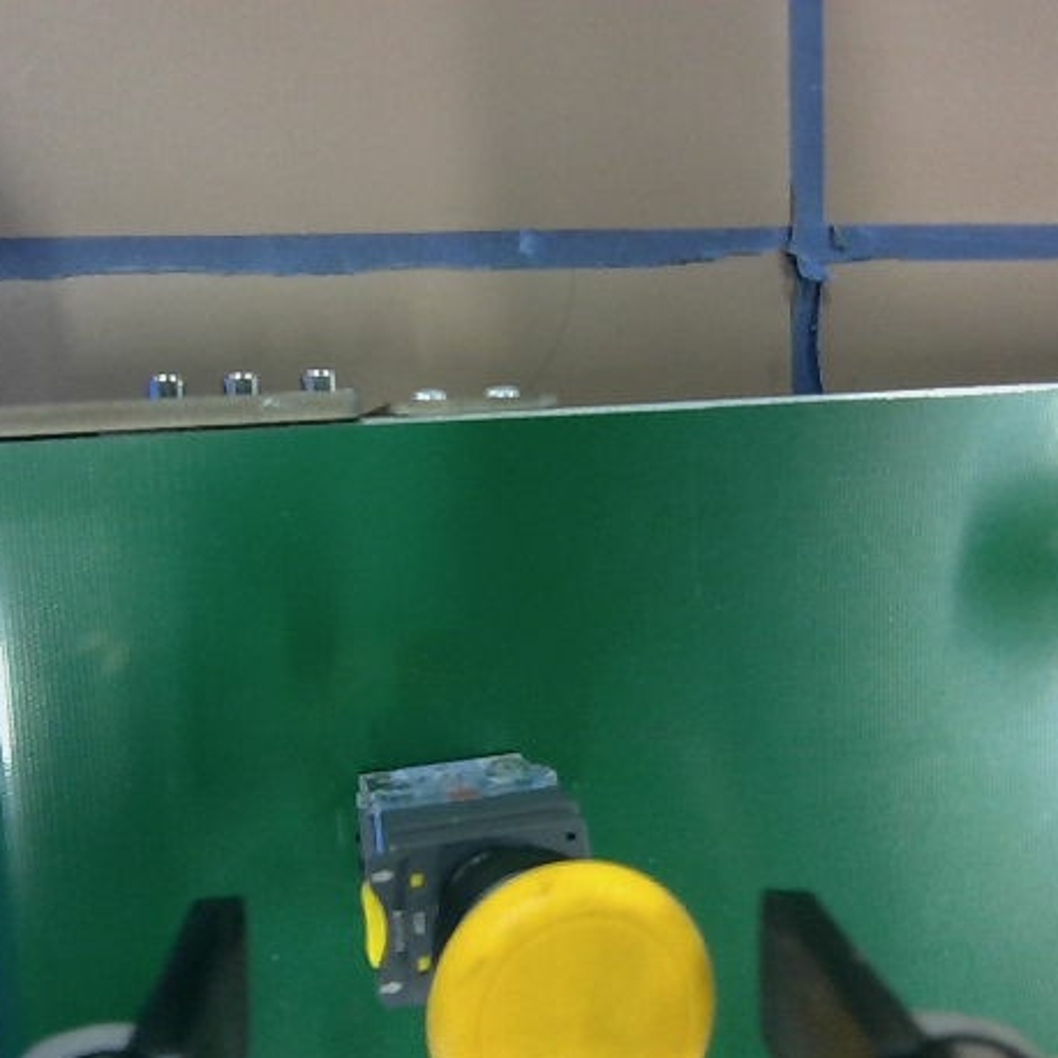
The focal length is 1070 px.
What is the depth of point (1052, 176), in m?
0.31
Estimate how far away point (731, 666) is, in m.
0.22
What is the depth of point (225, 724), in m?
0.20
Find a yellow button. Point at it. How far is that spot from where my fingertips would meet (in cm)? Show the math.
Where the fingertips would meet: pixel (498, 942), depth: about 16.0 cm
Yellow button: pixel (571, 994), depth: about 14.2 cm
Forward = object depth - fingertip depth = 14.2 - 16.0 = -1.8 cm
Right of the fingertips: about 0.8 cm
Down from the fingertips: about 0.0 cm
Distance = sqrt(forward^2 + right^2 + down^2) = sqrt((-1.8)^2 + 0.8^2 + 0.0^2) = 2.0 cm
